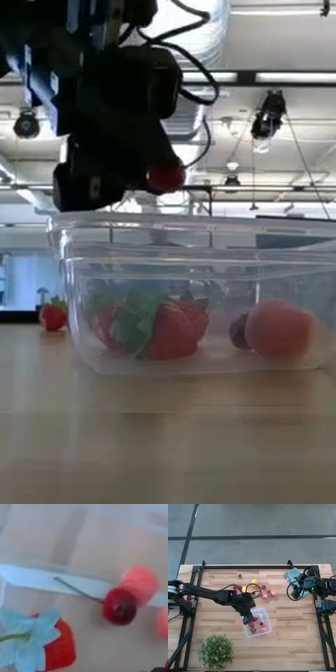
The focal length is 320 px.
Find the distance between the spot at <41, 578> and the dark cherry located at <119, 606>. ~2.0 inches
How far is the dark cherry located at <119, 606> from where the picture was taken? I'd estimate 7.8 inches.
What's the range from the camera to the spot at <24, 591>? Maybe 8.0 inches.
